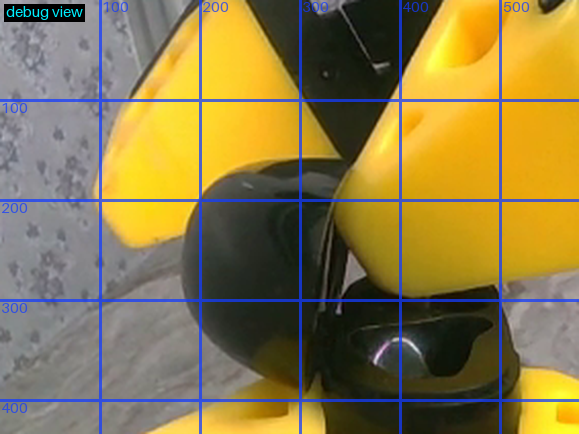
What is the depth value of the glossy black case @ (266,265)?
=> 7.8 centimetres
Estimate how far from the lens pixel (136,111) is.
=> 18.8 centimetres
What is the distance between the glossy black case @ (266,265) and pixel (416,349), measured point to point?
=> 2.0 centimetres
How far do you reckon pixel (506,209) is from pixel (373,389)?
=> 2.9 centimetres
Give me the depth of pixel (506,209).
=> 9.2 centimetres
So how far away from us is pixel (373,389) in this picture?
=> 7.6 centimetres
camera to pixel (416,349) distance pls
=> 8.7 centimetres
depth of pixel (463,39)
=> 9.9 centimetres
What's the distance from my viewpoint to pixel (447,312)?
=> 9.0 centimetres
